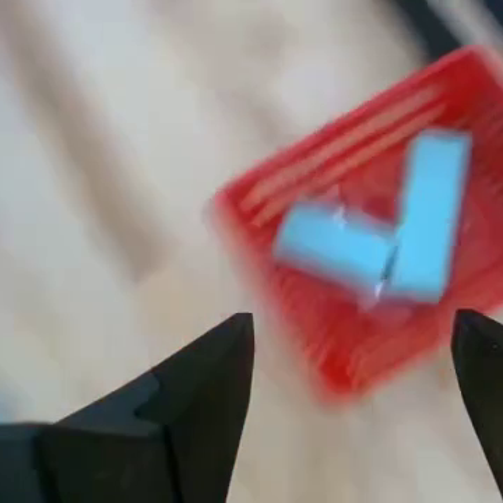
Across, is the light blue bar block at [439, 147] bigger than 6 centimetres? (yes/no)
no

Report the longest visible dimension of the light blue bar block at [439, 147]. In centimeters, please. A rough figure will do. Say it as you would aloud.
nine centimetres

How far back from the lens is the light blue bar block at [439, 147]? In centimeters, please. A rough figure will do. Say it as you would aloud.
twenty-four centimetres

